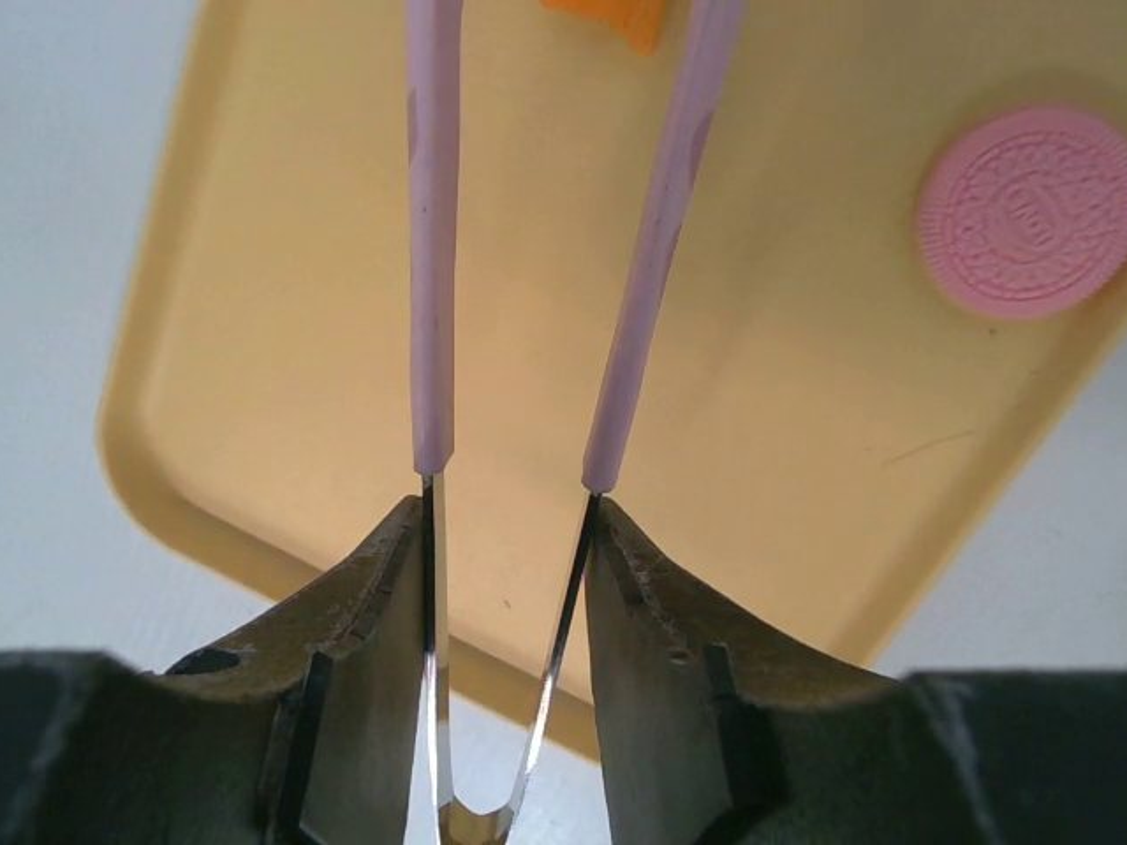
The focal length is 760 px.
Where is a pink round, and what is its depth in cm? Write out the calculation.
Position in the image: (1032, 208)
Edge pixels: (959, 139), (1104, 284)
Apparent span = √((1104 − 959)² + (284 − 139)²) = 205 px
Real span ≈ 4.5 cm
Distance from the camera = focal length × real span / apparent span = 760 × 4.5 / 205 = 16.7 cm
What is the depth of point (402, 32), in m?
0.181
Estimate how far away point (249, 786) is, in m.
0.051
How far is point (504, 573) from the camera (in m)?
0.222
